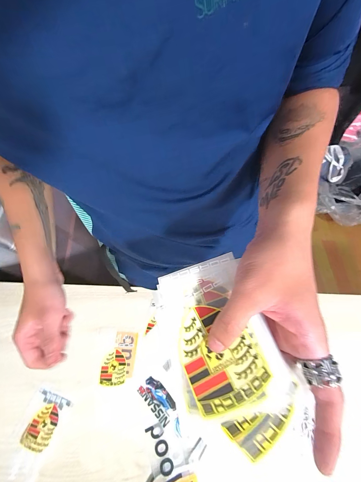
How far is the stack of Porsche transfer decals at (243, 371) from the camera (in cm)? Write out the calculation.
Edges: (173, 272), (266, 454)
Actual size ≈ 17.0 cm
Apparent size = √((266 - 173)² + (454 - 272)²) = 204 px
Focal length ≈ 220 px
Distance from the camera = focal length · actual size / apparent size = 220 · 17.0 / 204 = 18.3 cm
